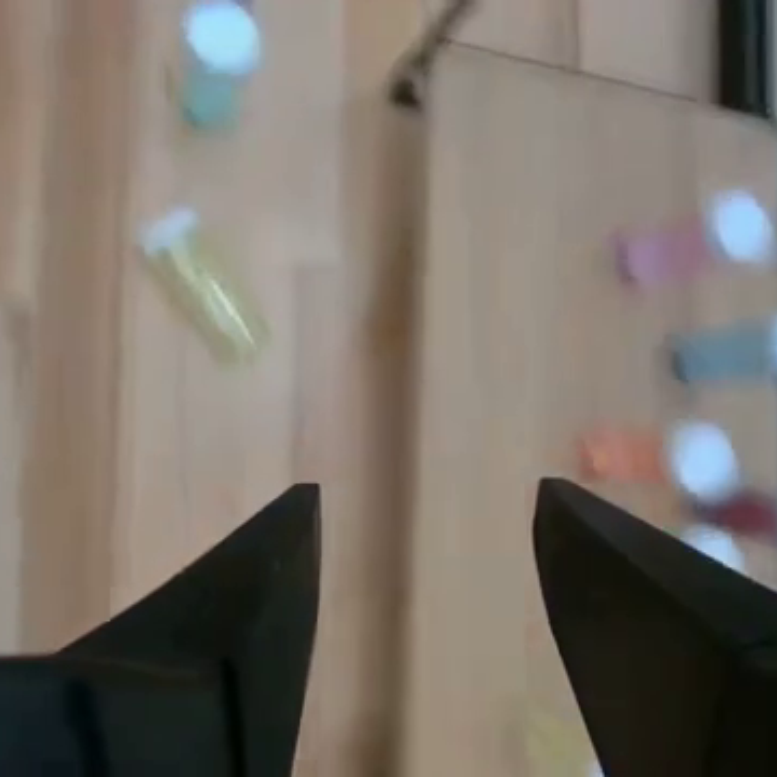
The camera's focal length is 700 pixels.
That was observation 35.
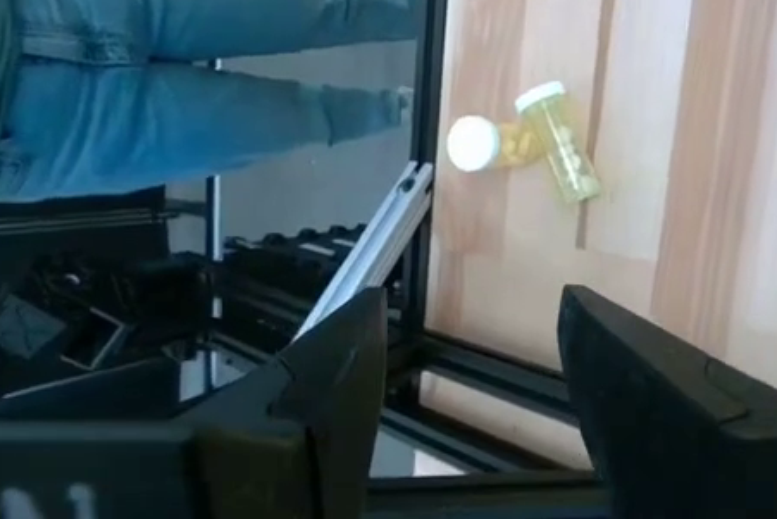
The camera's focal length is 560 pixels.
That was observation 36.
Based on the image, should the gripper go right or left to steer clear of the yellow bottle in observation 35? Right.
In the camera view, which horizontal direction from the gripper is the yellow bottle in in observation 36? Right.
